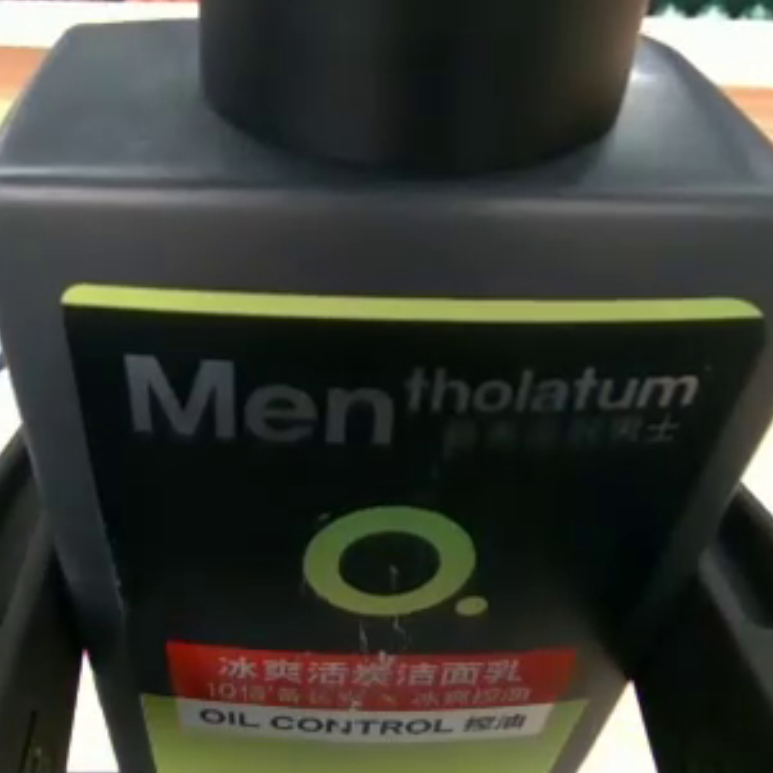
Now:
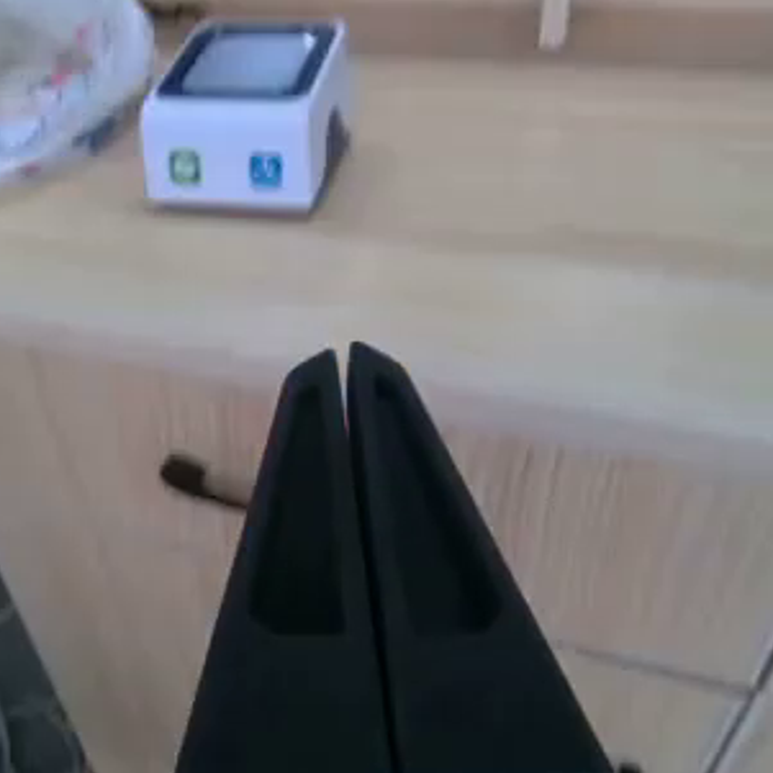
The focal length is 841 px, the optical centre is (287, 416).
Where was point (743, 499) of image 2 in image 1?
out of view
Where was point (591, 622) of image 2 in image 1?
out of view
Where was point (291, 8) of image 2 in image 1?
hidden
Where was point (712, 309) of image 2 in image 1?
hidden
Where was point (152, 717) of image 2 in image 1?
out of view
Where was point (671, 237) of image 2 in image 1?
hidden
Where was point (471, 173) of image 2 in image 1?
hidden
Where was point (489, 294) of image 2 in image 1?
hidden
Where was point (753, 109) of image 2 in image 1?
hidden
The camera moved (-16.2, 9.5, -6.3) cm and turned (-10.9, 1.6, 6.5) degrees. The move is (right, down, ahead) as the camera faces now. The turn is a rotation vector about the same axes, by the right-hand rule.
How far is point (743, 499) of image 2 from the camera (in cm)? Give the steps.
Same point in image 1: out of view, so can't triangulate
Depth ≈ 34.1 cm
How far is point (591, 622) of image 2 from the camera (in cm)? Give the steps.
Same point in image 1: out of view, so can't triangulate
Depth ≈ 43.3 cm
